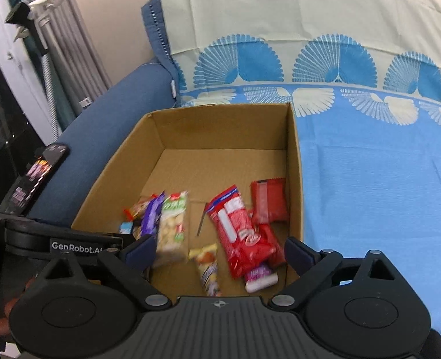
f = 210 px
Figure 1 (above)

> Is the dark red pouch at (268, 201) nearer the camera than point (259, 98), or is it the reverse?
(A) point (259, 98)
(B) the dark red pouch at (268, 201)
(B)
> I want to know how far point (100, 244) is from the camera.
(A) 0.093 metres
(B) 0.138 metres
(B)
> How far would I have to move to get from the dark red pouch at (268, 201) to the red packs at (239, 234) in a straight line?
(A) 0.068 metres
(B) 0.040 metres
(A)
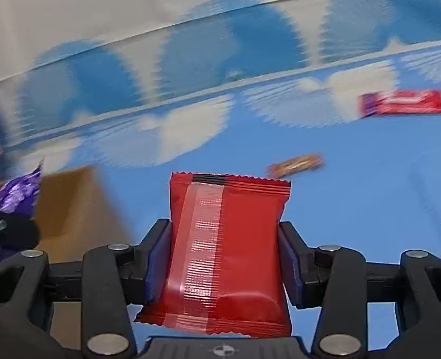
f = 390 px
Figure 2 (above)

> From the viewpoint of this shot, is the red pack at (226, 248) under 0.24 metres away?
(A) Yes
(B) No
(A)
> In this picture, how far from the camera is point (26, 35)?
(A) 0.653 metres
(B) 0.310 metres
(A)
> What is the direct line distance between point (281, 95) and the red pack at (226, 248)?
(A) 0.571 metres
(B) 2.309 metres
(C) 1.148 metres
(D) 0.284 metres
(A)
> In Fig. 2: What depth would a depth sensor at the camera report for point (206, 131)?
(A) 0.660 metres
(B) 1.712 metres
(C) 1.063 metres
(A)
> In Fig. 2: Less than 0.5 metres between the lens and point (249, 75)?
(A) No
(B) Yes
(A)
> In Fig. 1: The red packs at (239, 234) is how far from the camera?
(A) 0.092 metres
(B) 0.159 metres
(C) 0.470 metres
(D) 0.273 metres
(D)
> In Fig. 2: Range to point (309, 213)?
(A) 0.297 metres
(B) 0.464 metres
(B)
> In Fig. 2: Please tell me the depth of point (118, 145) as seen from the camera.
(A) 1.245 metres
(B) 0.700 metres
(B)
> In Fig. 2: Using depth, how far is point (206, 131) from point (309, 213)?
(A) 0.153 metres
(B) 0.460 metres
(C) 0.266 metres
(C)
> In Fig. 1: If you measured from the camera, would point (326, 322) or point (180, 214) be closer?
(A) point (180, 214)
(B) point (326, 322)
(B)
